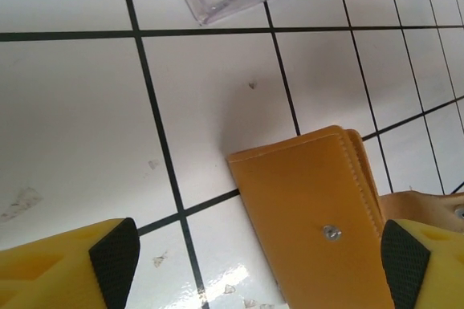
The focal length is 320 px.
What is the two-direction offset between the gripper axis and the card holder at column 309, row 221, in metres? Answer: Right by 0.027 meters; down by 0.051 meters.
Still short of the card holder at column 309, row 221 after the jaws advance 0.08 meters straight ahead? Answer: No.
